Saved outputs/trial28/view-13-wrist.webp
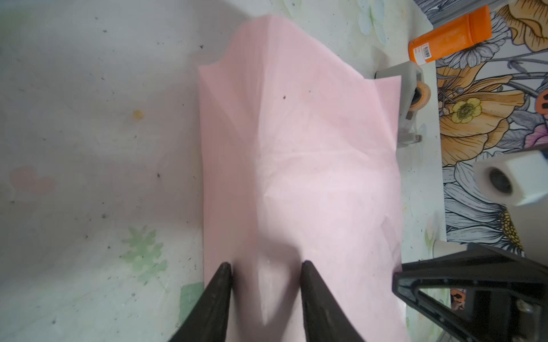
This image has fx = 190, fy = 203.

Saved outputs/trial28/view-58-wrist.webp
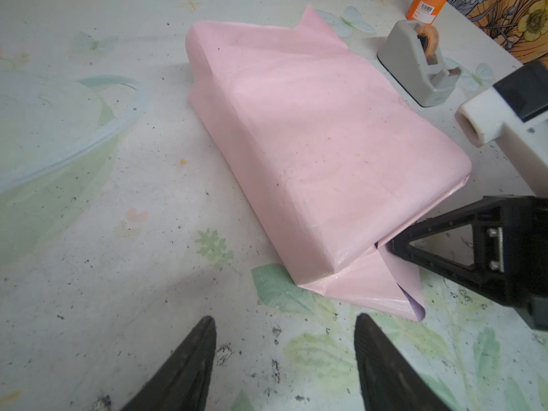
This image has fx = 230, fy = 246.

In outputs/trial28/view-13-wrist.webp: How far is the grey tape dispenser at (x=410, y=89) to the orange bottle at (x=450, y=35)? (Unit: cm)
18.6 centimeters

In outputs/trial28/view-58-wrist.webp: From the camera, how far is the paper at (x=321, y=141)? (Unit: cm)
14.8 centimeters

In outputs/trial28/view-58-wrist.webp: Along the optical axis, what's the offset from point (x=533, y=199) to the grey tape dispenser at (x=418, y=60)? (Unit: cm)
15.7 centimeters

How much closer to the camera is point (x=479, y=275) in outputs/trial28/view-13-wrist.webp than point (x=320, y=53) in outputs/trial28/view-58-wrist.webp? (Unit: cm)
6.2 centimeters

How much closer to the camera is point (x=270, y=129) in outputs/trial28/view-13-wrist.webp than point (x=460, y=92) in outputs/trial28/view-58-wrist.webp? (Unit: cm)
26.4 centimeters

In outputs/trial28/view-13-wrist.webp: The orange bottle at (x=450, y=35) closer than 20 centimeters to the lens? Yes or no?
no

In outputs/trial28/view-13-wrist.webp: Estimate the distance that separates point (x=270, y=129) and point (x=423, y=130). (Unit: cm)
49.6 centimeters

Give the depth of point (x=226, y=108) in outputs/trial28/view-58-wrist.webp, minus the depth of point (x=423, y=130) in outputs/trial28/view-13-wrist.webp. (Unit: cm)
-27.2 centimeters

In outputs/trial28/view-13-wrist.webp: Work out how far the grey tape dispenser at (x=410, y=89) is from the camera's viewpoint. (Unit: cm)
27.4 centimeters

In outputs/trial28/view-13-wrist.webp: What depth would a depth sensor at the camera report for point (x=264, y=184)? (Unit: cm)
8.0 centimeters

